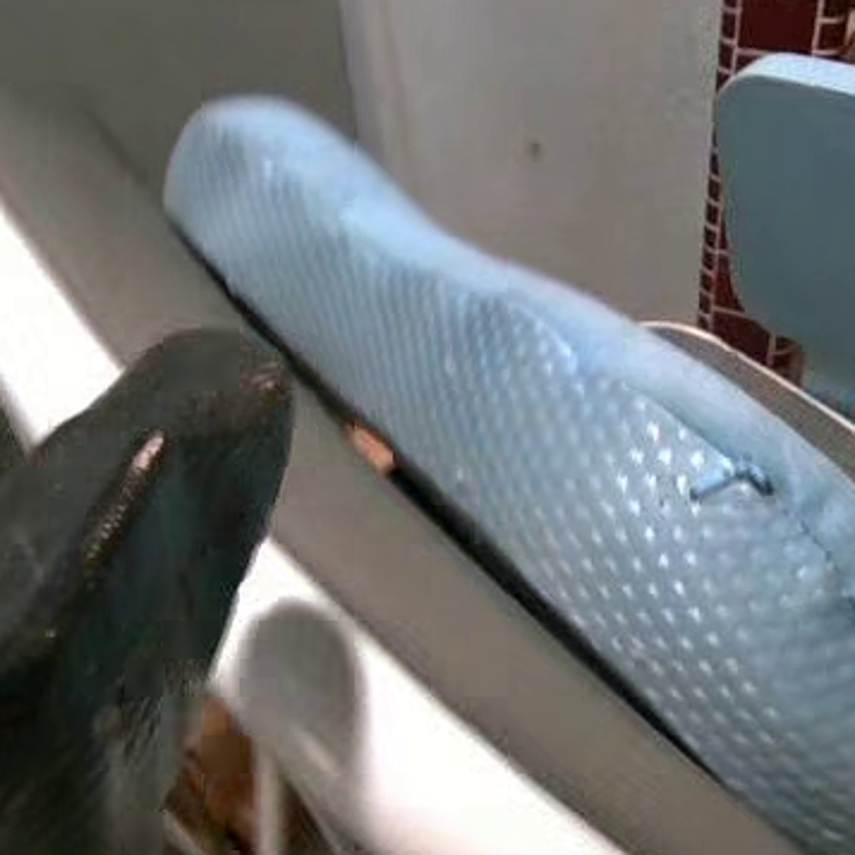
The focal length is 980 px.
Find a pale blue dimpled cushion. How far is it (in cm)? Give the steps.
Pixel: (580, 475)
Edge pixels: (526, 598), (729, 380)
Size in pixels = sqrt((729 - 526)**2 + (598 - 380)**2) = 298 px
Real size ~ 7.2 cm
Depth = focal length * real size / size in pixels = 980 * 7.2 / 298 = 23.7 cm
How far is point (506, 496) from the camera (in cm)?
24.3
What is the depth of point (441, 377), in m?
0.257
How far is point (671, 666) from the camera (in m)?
0.215
